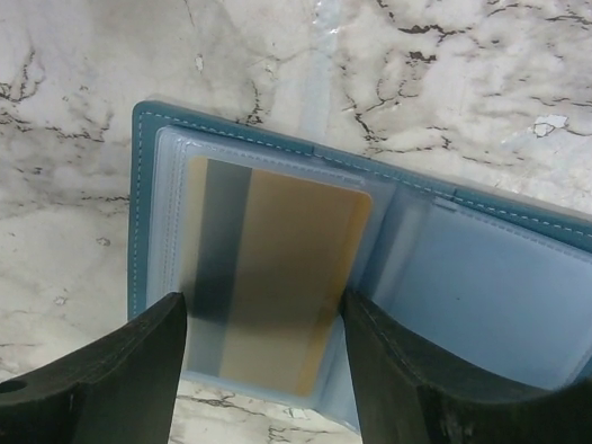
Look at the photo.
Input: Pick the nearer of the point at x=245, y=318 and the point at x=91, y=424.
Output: The point at x=91, y=424
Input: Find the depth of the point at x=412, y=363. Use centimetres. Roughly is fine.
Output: About 8 cm
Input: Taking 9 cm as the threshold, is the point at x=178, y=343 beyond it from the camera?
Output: Yes
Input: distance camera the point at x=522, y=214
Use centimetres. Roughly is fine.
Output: About 13 cm
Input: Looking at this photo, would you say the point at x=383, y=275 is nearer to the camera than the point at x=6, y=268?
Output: Yes
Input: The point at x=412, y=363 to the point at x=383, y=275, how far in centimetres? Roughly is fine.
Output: About 6 cm
